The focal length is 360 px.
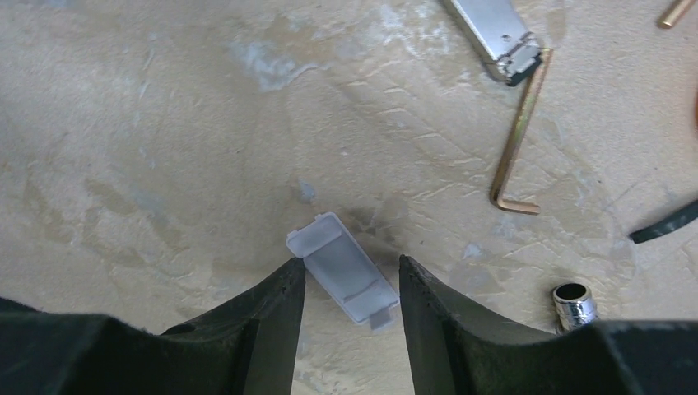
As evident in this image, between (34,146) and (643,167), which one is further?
(643,167)

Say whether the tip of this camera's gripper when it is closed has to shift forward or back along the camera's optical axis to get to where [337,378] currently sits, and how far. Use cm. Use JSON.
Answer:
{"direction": "forward", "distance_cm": 3.4}

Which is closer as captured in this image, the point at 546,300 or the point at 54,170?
the point at 54,170

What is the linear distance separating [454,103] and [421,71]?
17 millimetres

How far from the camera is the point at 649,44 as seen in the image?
12.5 centimetres

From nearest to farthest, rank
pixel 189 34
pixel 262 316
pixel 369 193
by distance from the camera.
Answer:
pixel 262 316, pixel 189 34, pixel 369 193

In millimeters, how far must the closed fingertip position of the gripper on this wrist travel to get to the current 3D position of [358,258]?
5

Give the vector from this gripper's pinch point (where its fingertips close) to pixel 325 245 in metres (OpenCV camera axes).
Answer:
(-0.011, -0.008, 0.000)

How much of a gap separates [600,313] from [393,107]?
149 millimetres

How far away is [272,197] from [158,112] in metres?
0.049

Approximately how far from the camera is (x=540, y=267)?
0.162 metres

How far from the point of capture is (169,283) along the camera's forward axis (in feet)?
0.498

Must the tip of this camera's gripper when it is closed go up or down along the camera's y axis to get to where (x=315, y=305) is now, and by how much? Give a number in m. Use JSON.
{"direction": "down", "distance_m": 0.021}

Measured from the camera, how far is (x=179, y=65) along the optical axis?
0.117 m

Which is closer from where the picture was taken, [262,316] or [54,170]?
[262,316]

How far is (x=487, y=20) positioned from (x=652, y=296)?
16.1 centimetres

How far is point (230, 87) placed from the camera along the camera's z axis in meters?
0.121

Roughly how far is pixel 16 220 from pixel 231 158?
88mm

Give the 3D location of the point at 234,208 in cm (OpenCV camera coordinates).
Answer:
(-4.7, 0.2, 13.9)

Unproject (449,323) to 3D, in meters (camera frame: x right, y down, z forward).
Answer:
(0.020, 0.026, 0.076)

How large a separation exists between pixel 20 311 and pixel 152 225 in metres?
0.078

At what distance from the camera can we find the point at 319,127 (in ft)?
0.423

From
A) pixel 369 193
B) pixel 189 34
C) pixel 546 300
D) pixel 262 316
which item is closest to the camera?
pixel 262 316

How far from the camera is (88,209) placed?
0.444ft

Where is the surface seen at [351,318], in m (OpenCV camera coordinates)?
(-0.002, 0.054, 0.165)

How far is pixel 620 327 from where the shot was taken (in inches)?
1.30

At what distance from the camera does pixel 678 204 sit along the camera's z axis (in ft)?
0.502
